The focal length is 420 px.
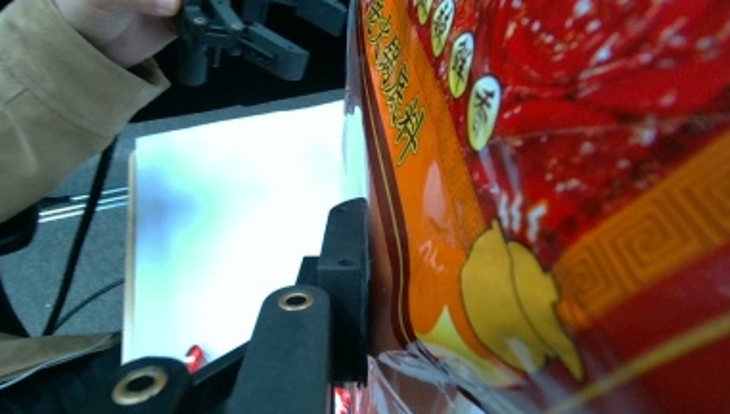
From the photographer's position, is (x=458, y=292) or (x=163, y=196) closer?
(x=458, y=292)

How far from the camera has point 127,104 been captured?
0.337m

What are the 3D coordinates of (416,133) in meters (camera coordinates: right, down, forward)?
(0.010, -0.015, 0.083)

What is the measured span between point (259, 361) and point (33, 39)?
34.5cm

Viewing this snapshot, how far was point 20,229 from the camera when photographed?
0.419 metres

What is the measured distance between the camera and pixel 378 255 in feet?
0.315

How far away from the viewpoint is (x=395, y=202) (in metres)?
0.089

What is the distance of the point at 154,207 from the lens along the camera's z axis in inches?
17.36

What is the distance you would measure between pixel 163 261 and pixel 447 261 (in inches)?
15.32

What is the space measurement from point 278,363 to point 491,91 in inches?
2.07

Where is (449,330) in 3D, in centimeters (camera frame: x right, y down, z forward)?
(1.3, 2.0, 6.6)

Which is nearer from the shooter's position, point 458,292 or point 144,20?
point 458,292

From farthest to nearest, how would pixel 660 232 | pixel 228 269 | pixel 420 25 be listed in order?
pixel 228 269, pixel 420 25, pixel 660 232

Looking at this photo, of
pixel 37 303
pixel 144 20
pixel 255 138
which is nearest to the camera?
pixel 144 20

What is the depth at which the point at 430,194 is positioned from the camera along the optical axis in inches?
2.97

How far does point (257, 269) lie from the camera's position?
392 millimetres

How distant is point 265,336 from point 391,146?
4.8cm

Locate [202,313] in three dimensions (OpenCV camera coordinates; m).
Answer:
(-0.140, 0.092, 0.361)

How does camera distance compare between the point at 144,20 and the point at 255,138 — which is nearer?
the point at 144,20

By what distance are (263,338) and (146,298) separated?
13.89 inches

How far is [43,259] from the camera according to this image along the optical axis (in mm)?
1249

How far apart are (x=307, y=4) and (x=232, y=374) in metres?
0.322

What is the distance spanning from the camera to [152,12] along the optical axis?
26.7cm
